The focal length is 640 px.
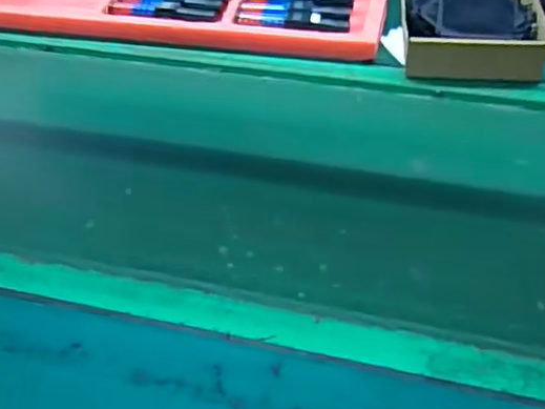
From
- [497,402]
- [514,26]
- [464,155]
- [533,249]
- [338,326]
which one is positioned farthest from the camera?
[514,26]

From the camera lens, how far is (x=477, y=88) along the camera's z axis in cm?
76.1

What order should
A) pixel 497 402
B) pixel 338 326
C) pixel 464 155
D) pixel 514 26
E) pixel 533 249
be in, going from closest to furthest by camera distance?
pixel 497 402 < pixel 338 326 < pixel 533 249 < pixel 464 155 < pixel 514 26

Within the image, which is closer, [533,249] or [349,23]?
[533,249]

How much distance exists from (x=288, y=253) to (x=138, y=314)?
0.153 metres

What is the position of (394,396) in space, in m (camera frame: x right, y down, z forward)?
(0.089, 0.141, 0.479)

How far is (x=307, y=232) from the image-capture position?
2.054 ft

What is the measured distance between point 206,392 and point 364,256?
0.672ft

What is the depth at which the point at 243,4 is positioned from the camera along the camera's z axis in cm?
85.5

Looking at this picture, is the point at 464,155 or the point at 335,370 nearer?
the point at 335,370

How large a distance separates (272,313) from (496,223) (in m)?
0.239

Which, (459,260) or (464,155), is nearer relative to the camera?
(459,260)

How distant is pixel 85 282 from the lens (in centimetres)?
56.2

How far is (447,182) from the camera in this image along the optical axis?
0.674m

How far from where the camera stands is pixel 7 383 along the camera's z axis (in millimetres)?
487

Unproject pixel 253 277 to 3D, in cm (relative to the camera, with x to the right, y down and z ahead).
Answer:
(-1.7, 6.5, 57.7)

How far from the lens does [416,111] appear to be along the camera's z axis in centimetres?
73.9

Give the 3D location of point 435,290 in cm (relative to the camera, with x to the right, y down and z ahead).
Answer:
(14.2, 7.5, 56.8)

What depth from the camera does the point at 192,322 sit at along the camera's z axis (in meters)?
0.524

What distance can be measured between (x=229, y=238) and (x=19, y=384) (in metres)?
0.226

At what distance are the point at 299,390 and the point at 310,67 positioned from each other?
444 millimetres

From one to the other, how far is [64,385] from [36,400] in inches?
0.88

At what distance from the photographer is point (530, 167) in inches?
26.17
